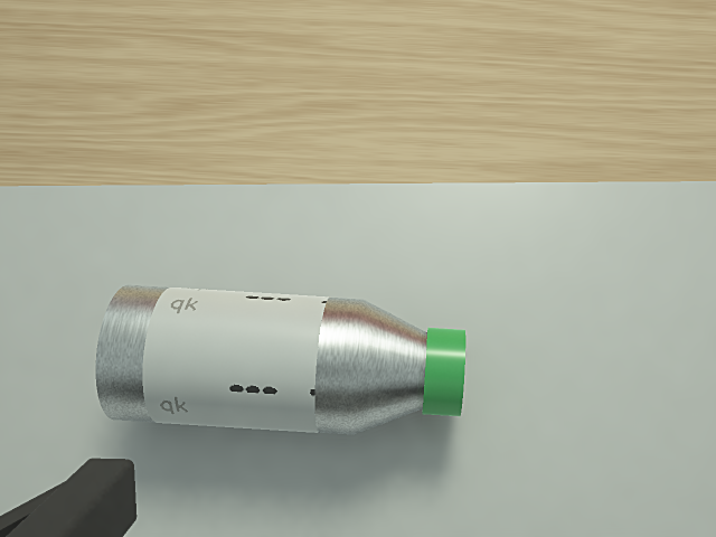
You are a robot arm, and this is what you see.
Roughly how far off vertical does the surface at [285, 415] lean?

31°

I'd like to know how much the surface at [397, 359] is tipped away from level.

24°

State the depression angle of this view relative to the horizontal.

72°

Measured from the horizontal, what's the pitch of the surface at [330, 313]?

36°

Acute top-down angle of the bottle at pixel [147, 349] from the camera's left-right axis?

5°

